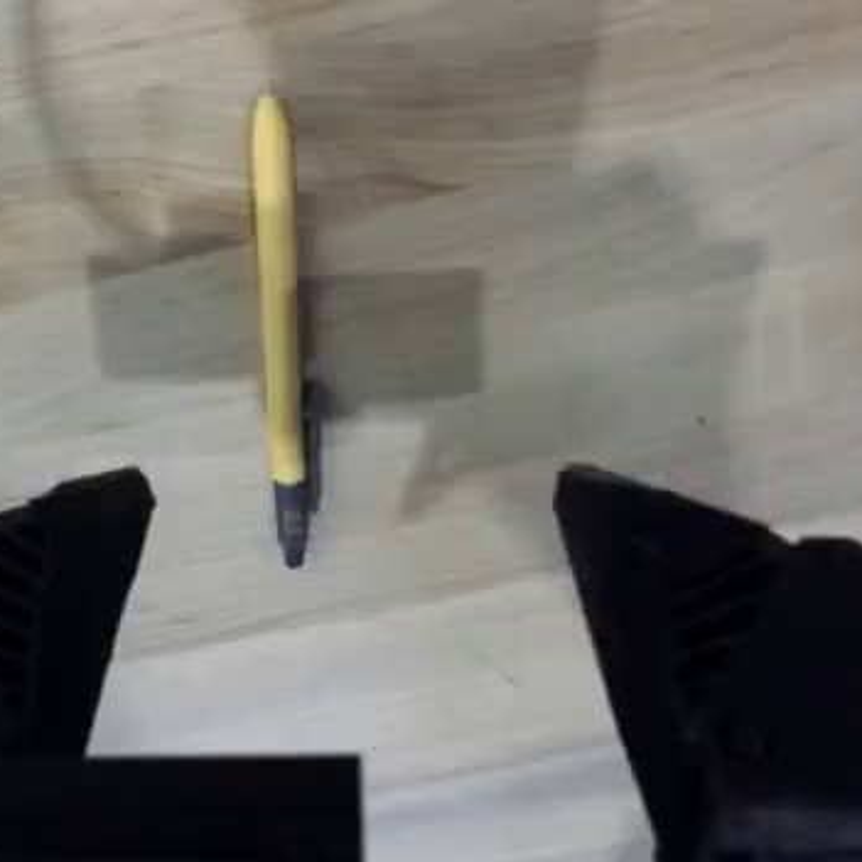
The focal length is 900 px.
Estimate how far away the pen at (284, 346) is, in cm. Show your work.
Physical size ≈ 14.3 cm
Opposite edges: (264, 97), (302, 562)
Size in the image = √((302 − 264)² + (562 − 97)²) = 467 px
Depth = focal length × physical size / size in the image = 900 × 14.3 / 467 = 27.6 cm
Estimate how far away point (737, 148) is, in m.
0.240
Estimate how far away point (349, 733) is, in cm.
33.9
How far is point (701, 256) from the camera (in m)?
0.254
